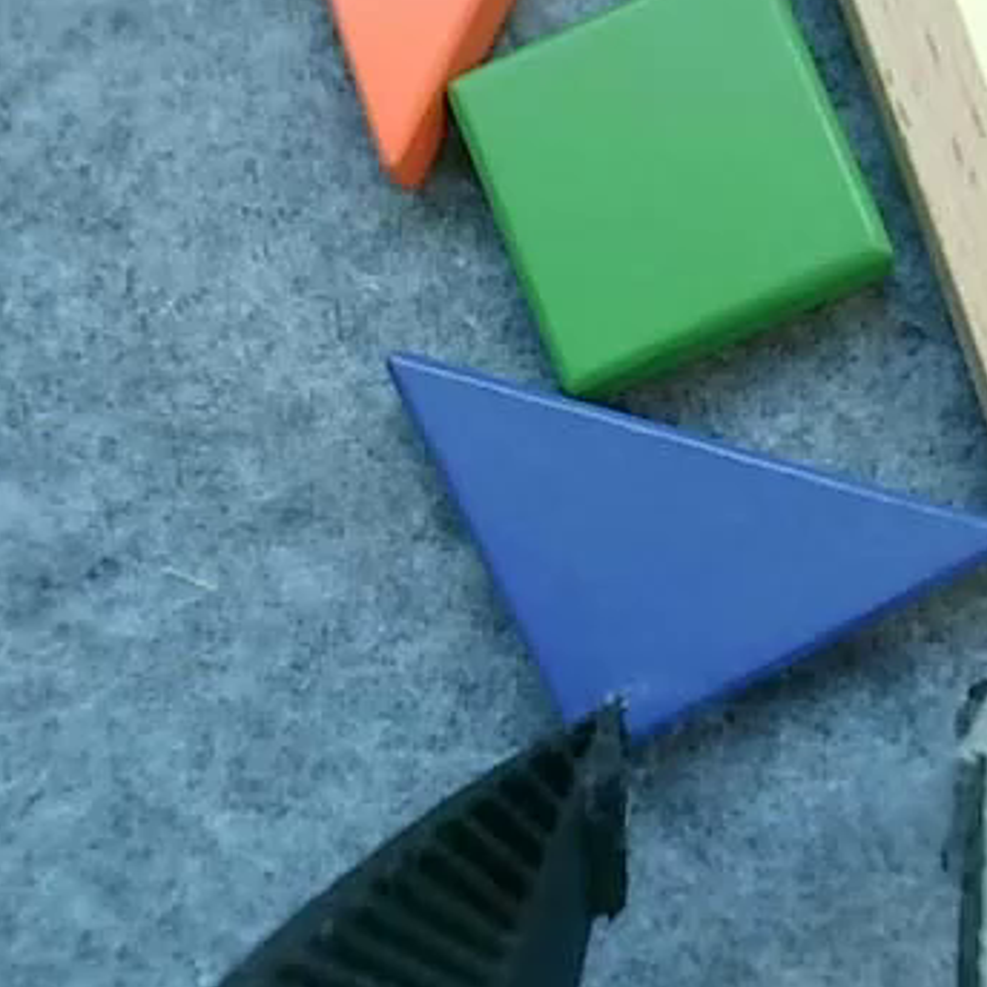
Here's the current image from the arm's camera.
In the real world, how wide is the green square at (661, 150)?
~34 millimeters.
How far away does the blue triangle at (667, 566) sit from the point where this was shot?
~124 millimeters.
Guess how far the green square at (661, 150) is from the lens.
~127 millimeters.
